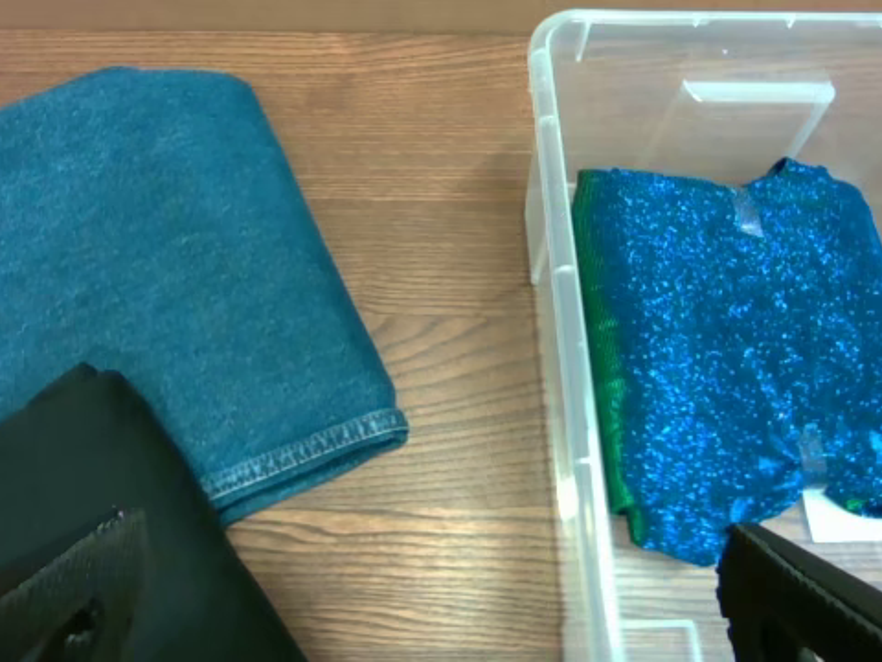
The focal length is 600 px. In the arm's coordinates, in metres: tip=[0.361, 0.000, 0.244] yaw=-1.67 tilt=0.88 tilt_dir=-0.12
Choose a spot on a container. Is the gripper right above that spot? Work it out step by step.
Container: pixel (678, 92)
Going straight down, the gripper lands at: (415, 582)
Offset right in the picture ≈ 0.146 m
Offset up in the picture ≈ 0.259 m
Picture right, in the arm's axes = (cos(yaw), sin(yaw)) = (cos(-1.67), sin(-1.67)) = (-0.099, -0.995)
Picture up, in the arm's axes = (-sin(yaw), cos(yaw)) = (0.995, -0.099)
Move = offset right × picture right + offset up × picture up = 0.146 × (-0.099, -0.995) + 0.259 × (0.995, -0.099) = (0.243, -0.171) m
New position = tip + move = (0.361, 0.000) + (0.243, -0.171) = (0.604, -0.171) m
Length of the move = √(0.243² + (-0.171)²) = 0.297 m
Lined up (within 0.02 m)? 0.297 ≥ 0.02, so no
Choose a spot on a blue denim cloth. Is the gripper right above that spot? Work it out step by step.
Blue denim cloth: pixel (107, 239)
Going straight down, the gripper lands at: (415, 582)
Offset right in the picture ≈ -0.182 m
Offset up in the picture ≈ 0.180 m
Picture right, in the arm's axes = (cos(yaw), sin(yaw)) = (cos(-1.67), sin(-1.67)) = (-0.099, -0.995)
Picture up, in the arm's axes = (-sin(yaw), cos(yaw)) = (0.995, -0.099)
Move = offset right × picture right + offset up × picture up = -0.182 × (-0.099, -0.995) + 0.180 × (0.995, -0.099) = (0.197, 0.163) m
New position = tip + move = (0.361, 0.000) + (0.197, 0.163) = (0.558, 0.163) m
Length of the move = √(0.197² + 0.163²) = 0.256 m
Lined up (within 0.02 m)? 0.256 ≥ 0.02, so no
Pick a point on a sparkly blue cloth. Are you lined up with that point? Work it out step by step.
Sparkly blue cloth: pixel (789, 394)
Going straight down, the gripper lands at: (415, 582)
Offset right in the picture ≈ 0.205 m
Offset up in the picture ≈ 0.096 m
Picture right, in the arm's axes = (cos(yaw), sin(yaw)) = (cos(-1.67), sin(-1.67)) = (-0.099, -0.995)
Picture up, in the arm's axes = (-sin(yaw), cos(yaw)) = (0.995, -0.099)
Move = offset right × picture right + offset up × picture up = 0.205 × (-0.099, -0.995) + 0.096 × (0.995, -0.099) = (0.075, -0.213) m
New position = tip + move = (0.361, 0.000) + (0.075, -0.213) = (0.436, -0.213) m
Length of the move = √(0.075² + (-0.213)²) = 0.226 m
Lined up (within 0.02 m)? 0.226 ≥ 0.02, so no
